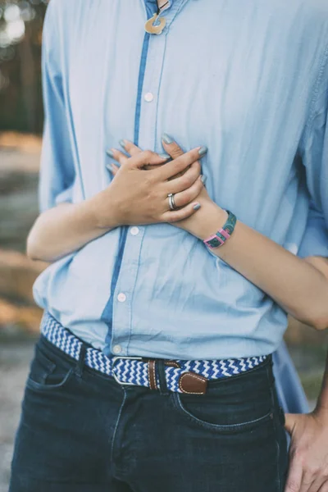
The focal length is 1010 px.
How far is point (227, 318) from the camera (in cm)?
150.4
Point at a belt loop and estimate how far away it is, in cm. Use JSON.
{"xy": [81, 361], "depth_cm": 155.8}
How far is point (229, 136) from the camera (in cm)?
148.2
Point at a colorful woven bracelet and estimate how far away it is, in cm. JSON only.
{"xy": [222, 232], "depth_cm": 148.2}
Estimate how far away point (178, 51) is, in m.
1.50
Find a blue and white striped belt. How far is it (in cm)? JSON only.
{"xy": [148, 366], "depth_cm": 150.4}
